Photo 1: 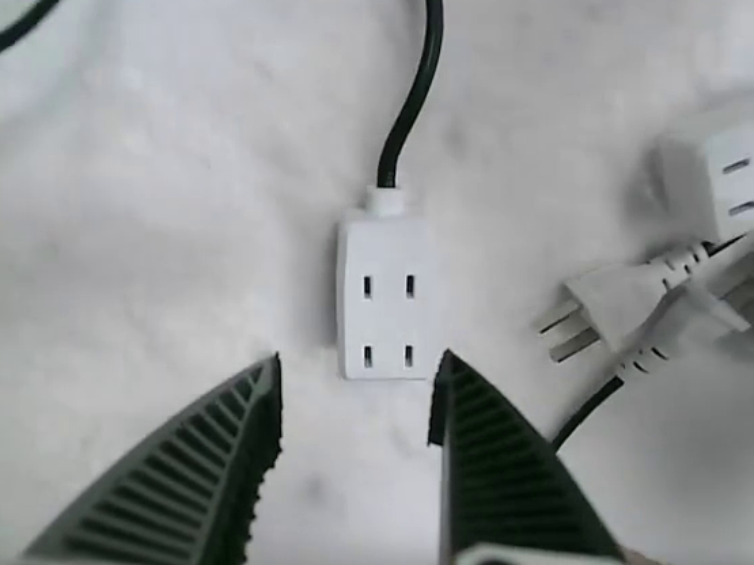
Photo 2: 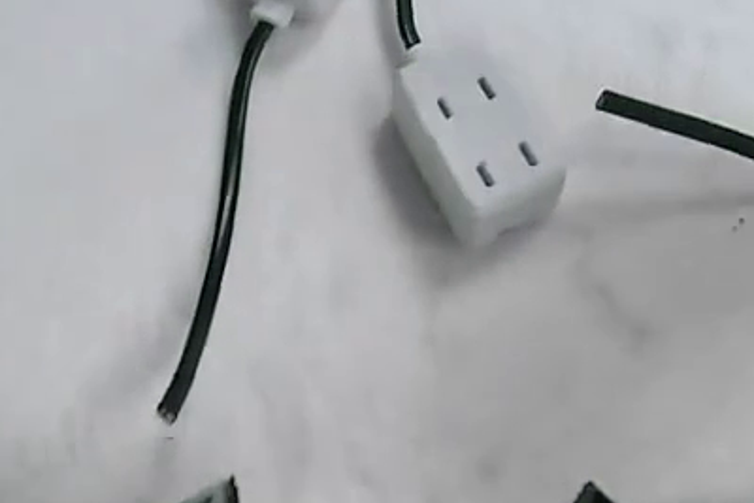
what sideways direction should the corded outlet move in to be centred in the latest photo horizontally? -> Left.
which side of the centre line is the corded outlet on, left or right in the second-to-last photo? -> Right.
